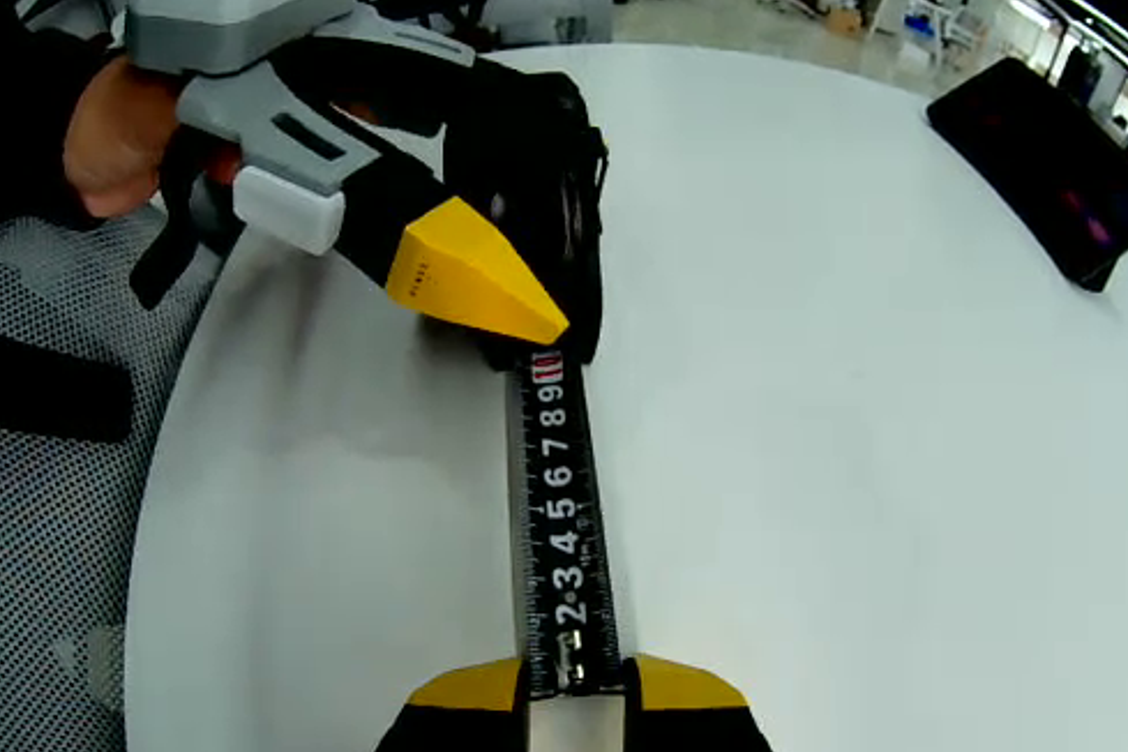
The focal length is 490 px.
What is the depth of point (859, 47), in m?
2.25
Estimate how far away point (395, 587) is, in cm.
14.1
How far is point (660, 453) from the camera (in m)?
0.16
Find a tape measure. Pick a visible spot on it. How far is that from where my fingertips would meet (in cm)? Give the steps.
Where the fingertips would meet: at (592, 639), depth: about 12.5 cm
Tape measure: at (568, 630), depth: about 10.9 cm
Forward = object depth - fingertip depth = 10.9 - 12.5 = -1.6 cm
Right of the fingertips: about -0.6 cm
Down from the fingertips: about -1.1 cm
Straight-line distance = sqrt(forward^2 + right^2 + down^2) = sqrt((-1.6)^2 + (-0.6)^2 + (-1.1)^2) = 2.0 cm
